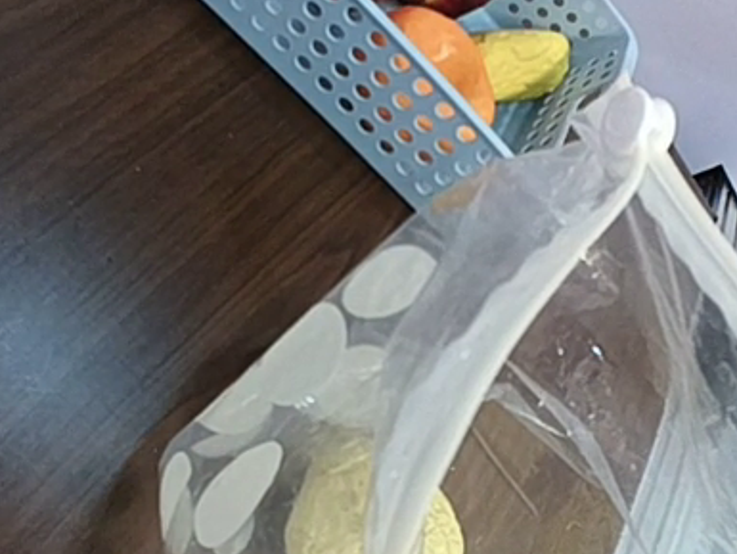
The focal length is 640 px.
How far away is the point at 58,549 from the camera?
0.681 ft

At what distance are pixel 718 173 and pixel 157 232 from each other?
0.627m

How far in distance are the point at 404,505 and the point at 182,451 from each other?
172mm

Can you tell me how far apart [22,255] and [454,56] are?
225 mm

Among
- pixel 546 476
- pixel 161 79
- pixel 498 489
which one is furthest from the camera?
pixel 546 476

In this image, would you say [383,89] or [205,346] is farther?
[383,89]

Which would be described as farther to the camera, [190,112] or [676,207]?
[190,112]

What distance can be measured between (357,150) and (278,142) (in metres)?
0.047

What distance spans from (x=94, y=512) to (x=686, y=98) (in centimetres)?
65.0

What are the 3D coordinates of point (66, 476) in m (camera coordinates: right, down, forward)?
(-0.114, 0.075, 0.217)

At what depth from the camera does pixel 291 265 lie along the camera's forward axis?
301 mm

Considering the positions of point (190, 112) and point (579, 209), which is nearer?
point (579, 209)

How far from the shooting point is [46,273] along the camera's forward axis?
0.233 metres

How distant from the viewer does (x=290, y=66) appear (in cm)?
31.0

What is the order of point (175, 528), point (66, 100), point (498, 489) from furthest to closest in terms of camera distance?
point (498, 489), point (66, 100), point (175, 528)

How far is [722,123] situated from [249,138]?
1.773 ft

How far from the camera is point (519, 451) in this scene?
1.163 feet

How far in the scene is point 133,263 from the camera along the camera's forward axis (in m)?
0.255

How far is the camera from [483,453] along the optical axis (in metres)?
0.337

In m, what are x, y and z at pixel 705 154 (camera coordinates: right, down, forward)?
(0.374, -0.137, 0.642)

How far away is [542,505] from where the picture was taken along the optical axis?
0.357 m

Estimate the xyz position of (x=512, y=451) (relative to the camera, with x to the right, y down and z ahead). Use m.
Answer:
(0.082, 0.099, 0.351)

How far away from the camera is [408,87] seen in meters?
0.283
